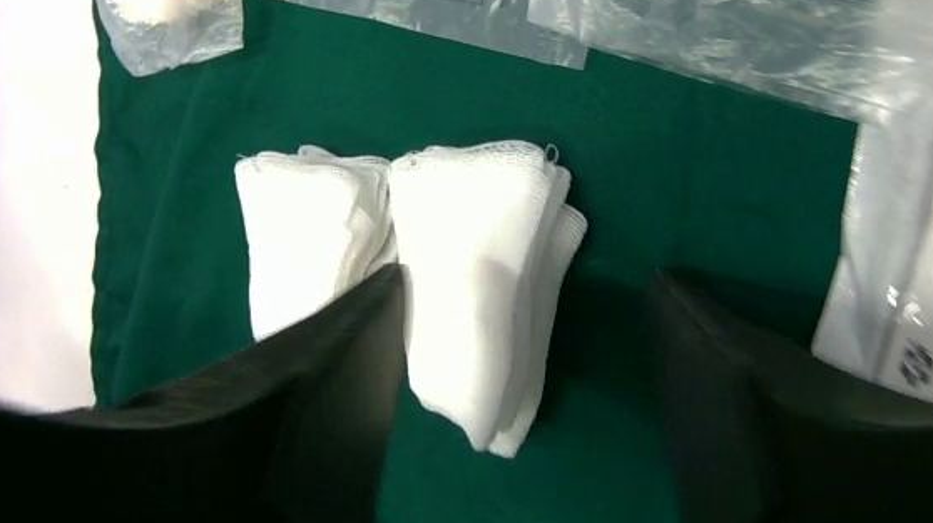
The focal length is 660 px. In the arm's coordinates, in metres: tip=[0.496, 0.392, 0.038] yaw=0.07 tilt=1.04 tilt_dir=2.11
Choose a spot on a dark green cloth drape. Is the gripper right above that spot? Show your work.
Dark green cloth drape: pixel (721, 181)
Going straight down, the gripper lands at: (515, 270)
Error right in the picture ~ 0.041 m
Error up in the picture ~ 0.020 m
Picture right, in the arm's axes = (cos(yaw), sin(yaw)) = (cos(0.07), sin(0.07)) = (0.998, 0.070)
Picture up, in the arm's axes = (-sin(yaw), cos(yaw)) = (-0.070, 0.998)
Move = error right * picture right + error up * picture up = 0.041 * (0.998, 0.070) + 0.020 * (-0.070, 0.998) = (0.040, 0.023) m
Goal = tip + move = (0.496, 0.392) + (0.040, 0.023) = (0.536, 0.415) m
Distance to move = sqrt(0.040**2 + 0.023**2) = 0.046 m
Lined up (within 0.02 m)? 0.046 >= 0.02, so no
